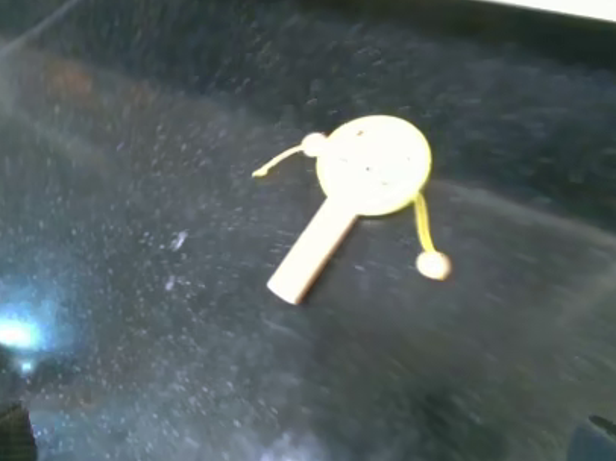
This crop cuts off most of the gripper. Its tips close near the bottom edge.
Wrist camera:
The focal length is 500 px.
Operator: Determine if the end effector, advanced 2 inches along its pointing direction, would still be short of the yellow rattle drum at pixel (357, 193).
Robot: yes
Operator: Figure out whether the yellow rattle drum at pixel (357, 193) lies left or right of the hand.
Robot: right
